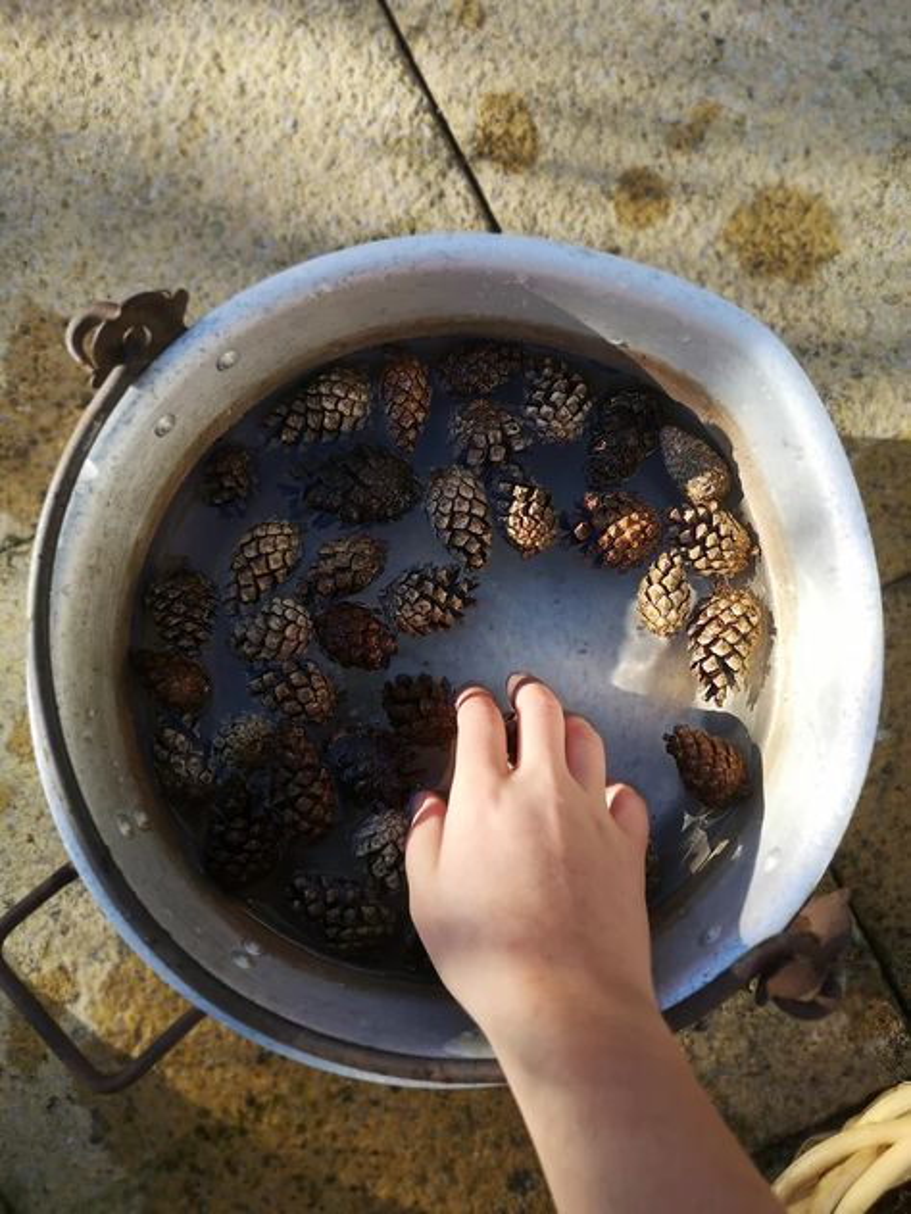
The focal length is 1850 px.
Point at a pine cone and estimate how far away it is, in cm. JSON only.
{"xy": [725, 640], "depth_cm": 78.3}
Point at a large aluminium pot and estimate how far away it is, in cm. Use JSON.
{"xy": [364, 315], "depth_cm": 76.2}
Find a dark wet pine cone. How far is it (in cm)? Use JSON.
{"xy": [362, 486], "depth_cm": 78.2}
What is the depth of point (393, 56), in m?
0.887
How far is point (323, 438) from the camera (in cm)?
79.2
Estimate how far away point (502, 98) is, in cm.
89.0
